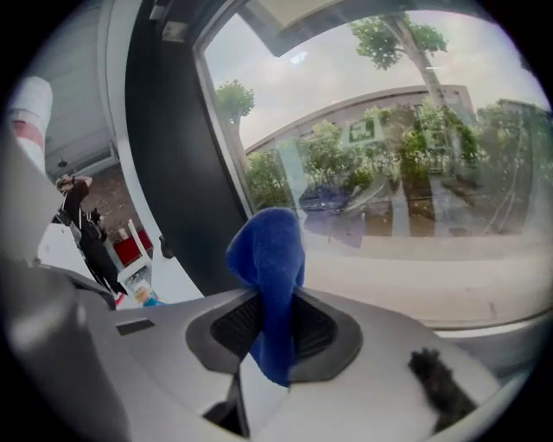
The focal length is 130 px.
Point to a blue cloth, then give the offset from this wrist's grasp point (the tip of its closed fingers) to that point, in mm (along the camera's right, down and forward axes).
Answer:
[269,268], offset (1, -20, -16)

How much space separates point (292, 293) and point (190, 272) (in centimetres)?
19.1

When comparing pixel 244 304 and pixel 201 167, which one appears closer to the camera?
pixel 244 304

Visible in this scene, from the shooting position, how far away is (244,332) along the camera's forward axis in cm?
7.3

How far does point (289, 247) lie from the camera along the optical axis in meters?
0.096

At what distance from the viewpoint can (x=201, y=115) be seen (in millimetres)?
142

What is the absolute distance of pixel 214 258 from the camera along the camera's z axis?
7.47 inches

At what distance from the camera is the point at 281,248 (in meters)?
0.095

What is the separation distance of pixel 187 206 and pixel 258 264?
129 mm

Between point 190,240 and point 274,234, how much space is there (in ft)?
0.473

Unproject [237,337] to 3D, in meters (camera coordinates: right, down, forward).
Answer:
(-0.027, 0.076, 0.066)

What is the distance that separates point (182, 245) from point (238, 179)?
13.2 centimetres

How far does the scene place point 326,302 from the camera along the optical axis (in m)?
0.070

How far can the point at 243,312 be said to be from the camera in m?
0.073

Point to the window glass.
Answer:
(405,156)

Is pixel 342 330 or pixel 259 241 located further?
pixel 259 241

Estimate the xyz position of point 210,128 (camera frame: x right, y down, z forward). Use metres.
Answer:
(-0.100, -0.138, 0.154)

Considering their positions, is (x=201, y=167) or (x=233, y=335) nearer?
(x=233, y=335)

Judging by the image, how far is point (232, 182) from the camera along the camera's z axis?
189mm
